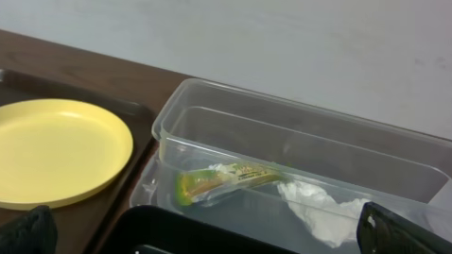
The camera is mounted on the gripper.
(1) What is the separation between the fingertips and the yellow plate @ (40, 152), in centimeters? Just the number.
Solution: 31.0
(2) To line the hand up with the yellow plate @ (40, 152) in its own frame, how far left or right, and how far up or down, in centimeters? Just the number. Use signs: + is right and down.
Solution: (-18.3, 10.6)
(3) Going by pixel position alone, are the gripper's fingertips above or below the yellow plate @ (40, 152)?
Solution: below
